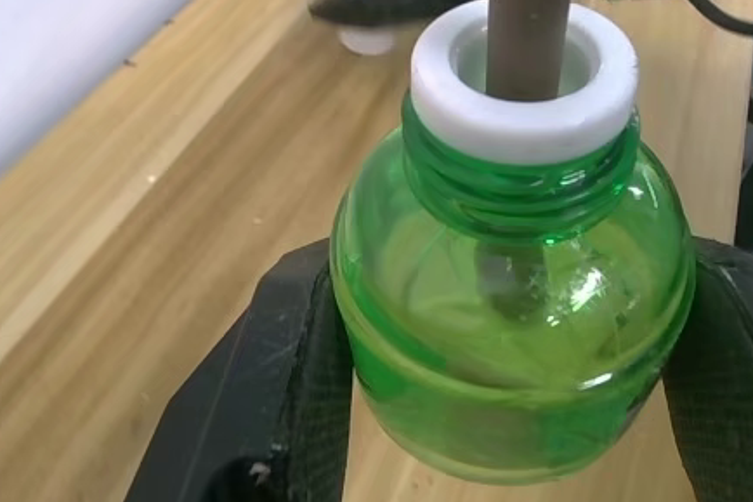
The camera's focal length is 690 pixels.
For the bottle at pixel (512,271), the width is 0.039m.
The picture puts the small white cap at pixel (559,129) at a depth of 0.059m.
